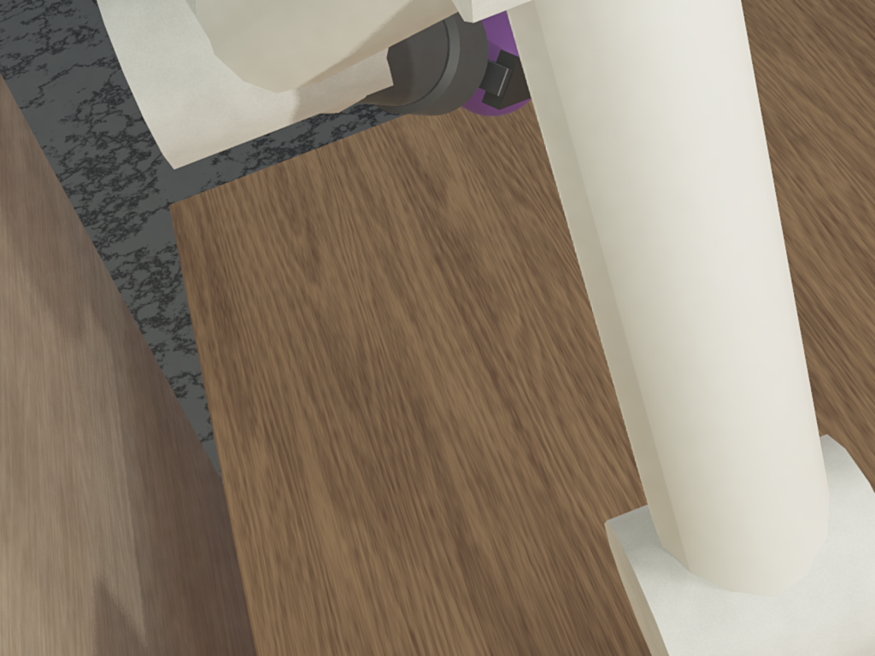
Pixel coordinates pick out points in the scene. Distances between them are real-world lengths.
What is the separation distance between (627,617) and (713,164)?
461mm

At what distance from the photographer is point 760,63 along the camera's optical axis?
1.308 m

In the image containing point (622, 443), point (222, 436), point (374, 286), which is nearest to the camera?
point (622, 443)

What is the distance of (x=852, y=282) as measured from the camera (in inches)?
42.26

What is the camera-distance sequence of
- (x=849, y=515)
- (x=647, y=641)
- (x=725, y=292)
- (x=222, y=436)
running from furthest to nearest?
(x=222, y=436) > (x=647, y=641) > (x=849, y=515) > (x=725, y=292)

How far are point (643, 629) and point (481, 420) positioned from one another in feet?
1.184

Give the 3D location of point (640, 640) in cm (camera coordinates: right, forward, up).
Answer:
(12.2, 89.6, -18.7)

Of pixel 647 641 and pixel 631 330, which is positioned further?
pixel 647 641

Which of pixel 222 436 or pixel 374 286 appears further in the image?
pixel 374 286

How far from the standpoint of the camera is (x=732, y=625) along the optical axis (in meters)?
0.642

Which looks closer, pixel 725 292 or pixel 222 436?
pixel 725 292

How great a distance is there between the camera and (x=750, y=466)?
59.6 cm

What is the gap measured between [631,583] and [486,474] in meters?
0.343

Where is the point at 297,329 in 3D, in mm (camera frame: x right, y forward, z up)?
(-113, 1208, -1)

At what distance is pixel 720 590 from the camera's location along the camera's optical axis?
0.643 meters

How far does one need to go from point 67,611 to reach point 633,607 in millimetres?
356

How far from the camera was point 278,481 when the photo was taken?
1.083m

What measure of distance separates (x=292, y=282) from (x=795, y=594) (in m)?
0.691

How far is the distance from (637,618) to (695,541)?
0.114 m

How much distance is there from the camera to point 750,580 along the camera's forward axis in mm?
637

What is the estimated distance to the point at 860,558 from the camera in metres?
0.643

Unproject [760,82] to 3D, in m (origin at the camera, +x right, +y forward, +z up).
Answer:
(0.278, 1.287, 0.212)

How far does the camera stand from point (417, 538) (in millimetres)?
1005
